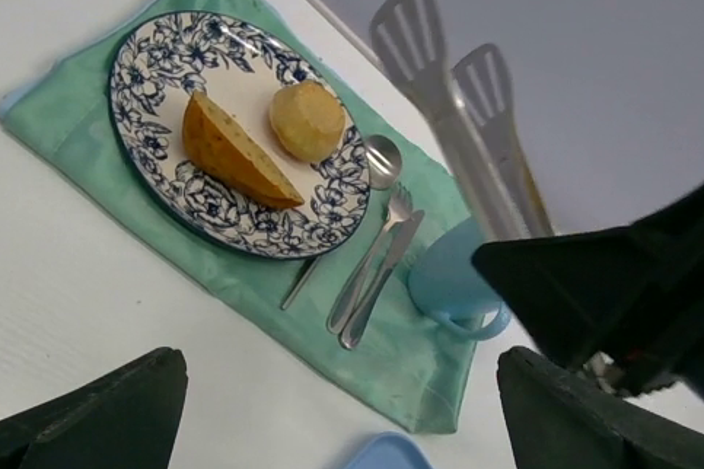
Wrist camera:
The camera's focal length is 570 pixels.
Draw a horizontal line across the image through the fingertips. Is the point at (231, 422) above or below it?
below
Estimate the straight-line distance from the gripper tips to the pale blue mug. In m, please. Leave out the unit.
0.330
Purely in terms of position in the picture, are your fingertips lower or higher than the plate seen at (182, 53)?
lower
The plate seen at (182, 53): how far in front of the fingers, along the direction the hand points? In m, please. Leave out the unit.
0.337
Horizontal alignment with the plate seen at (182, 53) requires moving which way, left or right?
left
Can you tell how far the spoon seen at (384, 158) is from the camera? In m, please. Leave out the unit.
0.523
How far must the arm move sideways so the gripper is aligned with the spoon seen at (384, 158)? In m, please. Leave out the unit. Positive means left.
-0.025
